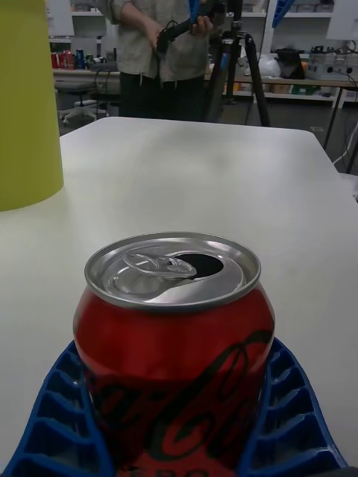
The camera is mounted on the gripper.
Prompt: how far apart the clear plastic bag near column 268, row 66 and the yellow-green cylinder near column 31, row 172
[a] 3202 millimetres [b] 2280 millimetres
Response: b

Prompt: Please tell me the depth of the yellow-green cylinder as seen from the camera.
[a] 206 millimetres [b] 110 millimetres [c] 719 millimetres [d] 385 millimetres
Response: d

